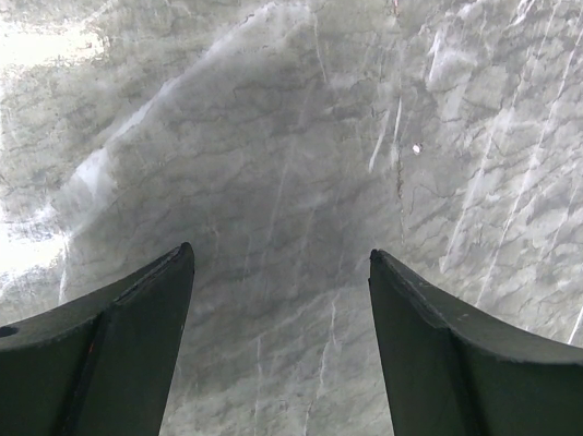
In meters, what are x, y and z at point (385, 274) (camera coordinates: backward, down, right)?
(-0.124, 0.016, 0.027)

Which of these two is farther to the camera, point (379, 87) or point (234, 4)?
point (379, 87)

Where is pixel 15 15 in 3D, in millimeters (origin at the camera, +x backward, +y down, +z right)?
(-118, -57, -78)

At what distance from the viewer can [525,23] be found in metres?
0.174

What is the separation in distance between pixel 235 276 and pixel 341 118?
72 millimetres

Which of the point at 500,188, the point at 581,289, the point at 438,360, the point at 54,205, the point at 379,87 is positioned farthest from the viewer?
the point at 581,289

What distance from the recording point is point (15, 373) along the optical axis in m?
0.059

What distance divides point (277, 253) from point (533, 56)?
139mm

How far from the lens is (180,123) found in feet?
0.462

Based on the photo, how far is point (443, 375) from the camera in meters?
0.075

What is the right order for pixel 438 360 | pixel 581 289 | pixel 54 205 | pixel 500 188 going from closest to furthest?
1. pixel 438 360
2. pixel 54 205
3. pixel 500 188
4. pixel 581 289

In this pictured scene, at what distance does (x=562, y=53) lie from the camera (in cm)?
18.5

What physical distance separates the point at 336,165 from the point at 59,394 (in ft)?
0.391

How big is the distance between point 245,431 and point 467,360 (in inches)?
5.72

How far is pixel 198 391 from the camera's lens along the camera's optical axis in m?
0.171

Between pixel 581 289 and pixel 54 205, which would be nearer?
pixel 54 205

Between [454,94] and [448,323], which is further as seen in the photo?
[454,94]

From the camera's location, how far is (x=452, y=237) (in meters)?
0.192

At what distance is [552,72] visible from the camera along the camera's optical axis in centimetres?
18.6

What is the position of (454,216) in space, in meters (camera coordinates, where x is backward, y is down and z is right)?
(-0.189, -0.001, 0.073)

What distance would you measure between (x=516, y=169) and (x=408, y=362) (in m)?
0.135

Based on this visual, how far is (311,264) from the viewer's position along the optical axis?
0.564 feet

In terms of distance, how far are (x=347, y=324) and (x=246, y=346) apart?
0.045 meters
